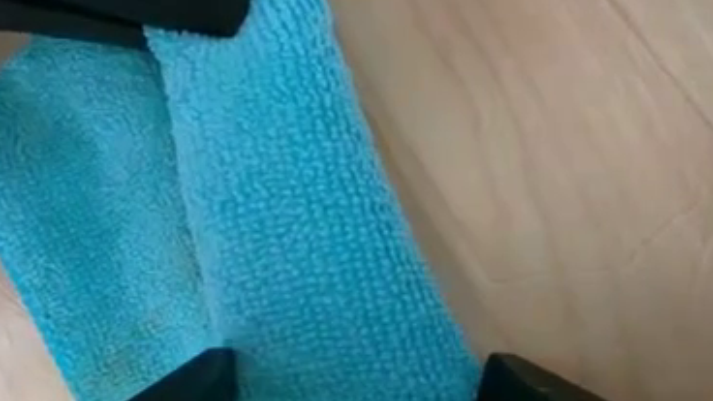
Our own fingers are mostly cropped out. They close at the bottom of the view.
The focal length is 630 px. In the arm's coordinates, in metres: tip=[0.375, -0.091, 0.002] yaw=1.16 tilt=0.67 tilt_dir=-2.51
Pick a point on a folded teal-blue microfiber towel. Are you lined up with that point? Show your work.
Folded teal-blue microfiber towel: at (301, 308)
Going straight down, the gripper lands at: (363, 384)
Offset right in the picture ≈ -0.010 m
Offset up in the picture ≈ 0.013 m
Picture right, in the arm's axes = (cos(yaw), sin(yaw)) = (cos(1.16), sin(1.16)) = (0.399, 0.917)
Picture up, in the arm's axes = (-sin(yaw), cos(yaw)) = (-0.917, 0.399)
Move = offset right * picture right + offset up * picture up = -0.010 * (0.399, 0.917) + 0.013 * (-0.917, 0.399) = (-0.016, -0.004) m
New position = tip + move = (0.375, -0.091) + (-0.016, -0.004) = (0.359, -0.095) m
Distance to move = sqrt((-0.016)^2 + (-0.004)^2) = 0.016 m
Lined up (within 0.02 m)? 0.016 < 0.02, so yes
